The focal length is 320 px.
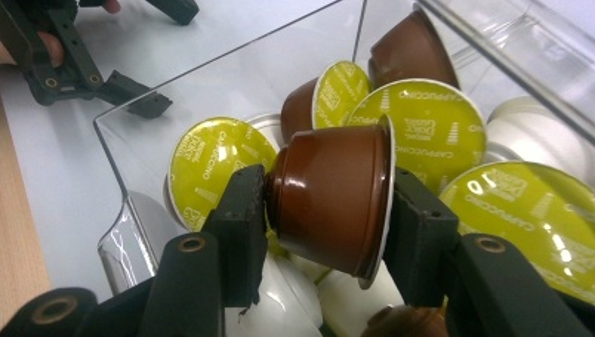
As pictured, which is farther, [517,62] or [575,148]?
[575,148]

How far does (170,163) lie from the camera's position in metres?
0.112

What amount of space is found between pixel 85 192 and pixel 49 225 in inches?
1.08

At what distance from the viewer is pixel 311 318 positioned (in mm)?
102

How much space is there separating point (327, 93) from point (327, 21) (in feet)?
0.561

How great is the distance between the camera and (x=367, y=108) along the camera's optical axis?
5.06 inches

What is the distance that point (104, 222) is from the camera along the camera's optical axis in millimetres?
196

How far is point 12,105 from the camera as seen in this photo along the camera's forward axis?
0.782 ft

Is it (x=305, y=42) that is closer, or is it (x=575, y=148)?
(x=575, y=148)

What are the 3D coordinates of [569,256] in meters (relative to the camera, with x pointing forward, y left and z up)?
(0.102, -0.086, -0.028)

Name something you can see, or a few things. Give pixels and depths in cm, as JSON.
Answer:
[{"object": "foil lid", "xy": [419, 129], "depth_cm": 12.4}]

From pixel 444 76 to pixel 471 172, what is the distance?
0.045 metres

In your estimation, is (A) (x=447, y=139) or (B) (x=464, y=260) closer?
(B) (x=464, y=260)

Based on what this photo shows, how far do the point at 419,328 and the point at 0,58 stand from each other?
0.878ft

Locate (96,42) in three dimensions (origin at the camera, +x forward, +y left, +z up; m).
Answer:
(0.267, 0.170, 0.107)

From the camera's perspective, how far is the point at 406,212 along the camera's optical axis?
8.0 centimetres

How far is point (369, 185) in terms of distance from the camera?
0.271 ft

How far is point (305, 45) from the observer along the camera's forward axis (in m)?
0.262
